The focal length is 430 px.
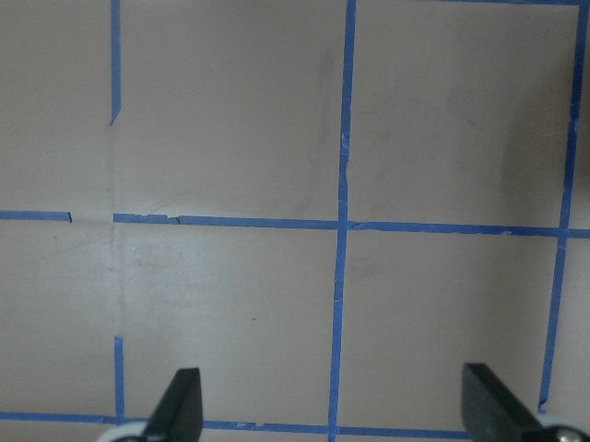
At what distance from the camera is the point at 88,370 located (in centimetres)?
49.4

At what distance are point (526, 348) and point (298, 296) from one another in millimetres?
264

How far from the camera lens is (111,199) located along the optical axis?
0.467 metres

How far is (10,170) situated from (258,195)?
0.272 m

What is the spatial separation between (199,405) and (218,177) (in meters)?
0.341

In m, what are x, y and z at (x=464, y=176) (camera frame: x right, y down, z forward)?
(0.178, -0.048, 0.457)

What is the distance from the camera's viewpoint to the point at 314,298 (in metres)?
0.478

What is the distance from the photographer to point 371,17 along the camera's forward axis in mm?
438

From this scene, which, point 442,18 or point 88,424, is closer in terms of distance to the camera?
point 442,18

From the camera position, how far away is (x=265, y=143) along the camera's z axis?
1.497 feet

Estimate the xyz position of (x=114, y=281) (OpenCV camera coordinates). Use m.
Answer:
(-0.204, 0.068, 0.479)

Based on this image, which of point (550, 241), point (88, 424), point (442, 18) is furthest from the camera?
point (88, 424)

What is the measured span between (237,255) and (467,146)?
27.3 cm

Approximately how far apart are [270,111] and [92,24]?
0.205 metres

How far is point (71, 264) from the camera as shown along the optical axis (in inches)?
18.81

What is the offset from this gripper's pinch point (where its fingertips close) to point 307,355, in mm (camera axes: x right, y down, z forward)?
(0, 96, 326)

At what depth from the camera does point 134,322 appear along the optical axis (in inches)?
19.10

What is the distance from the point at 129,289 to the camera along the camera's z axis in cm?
48.0

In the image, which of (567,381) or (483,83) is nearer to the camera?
(483,83)

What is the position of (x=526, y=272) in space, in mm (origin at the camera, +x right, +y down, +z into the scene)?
(252, 56, 469)

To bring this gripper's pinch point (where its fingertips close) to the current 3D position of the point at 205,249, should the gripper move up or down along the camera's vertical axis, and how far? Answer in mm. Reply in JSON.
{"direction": "up", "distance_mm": 27}

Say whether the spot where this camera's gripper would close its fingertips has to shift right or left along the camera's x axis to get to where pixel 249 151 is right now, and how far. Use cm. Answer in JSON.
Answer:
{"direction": "left", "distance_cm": 6.2}

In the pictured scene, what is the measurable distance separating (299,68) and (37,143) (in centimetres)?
29.2

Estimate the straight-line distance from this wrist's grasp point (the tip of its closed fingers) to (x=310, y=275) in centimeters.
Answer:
31.4

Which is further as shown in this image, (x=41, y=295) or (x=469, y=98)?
(x=41, y=295)

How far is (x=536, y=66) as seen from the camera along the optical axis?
1.446 ft

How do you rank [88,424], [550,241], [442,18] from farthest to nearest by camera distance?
[88,424] > [550,241] > [442,18]
